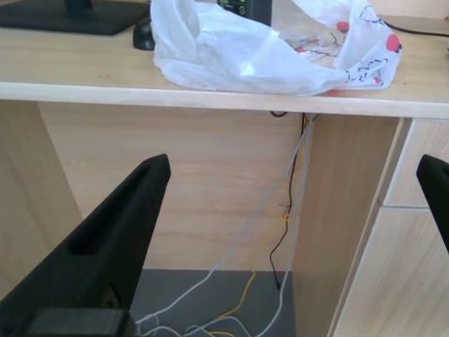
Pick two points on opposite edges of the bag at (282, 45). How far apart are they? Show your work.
Physical size ≈ 29.0 cm
Opposite edges: (156, 45), (400, 45)
Size in pixels = 400 − 156 = 244 px
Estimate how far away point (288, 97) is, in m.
0.323
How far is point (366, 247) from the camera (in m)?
0.468
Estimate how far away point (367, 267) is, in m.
0.494
